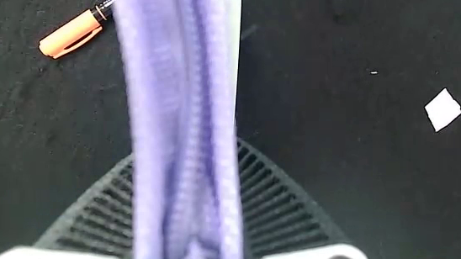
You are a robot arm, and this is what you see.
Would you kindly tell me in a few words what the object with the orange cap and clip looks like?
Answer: A pen or marker
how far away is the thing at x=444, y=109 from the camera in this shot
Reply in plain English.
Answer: Depth: 262 mm.
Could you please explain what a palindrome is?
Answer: A palindrome is a word or phrase that reads the same forwards and backwards, such as "level".
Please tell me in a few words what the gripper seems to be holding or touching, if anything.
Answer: Something purple and mesh-like
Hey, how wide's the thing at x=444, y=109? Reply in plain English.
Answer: Looks like 23 mm.
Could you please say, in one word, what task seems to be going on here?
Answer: Holding
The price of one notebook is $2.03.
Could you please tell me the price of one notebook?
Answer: One notebook is priced at $2.03.
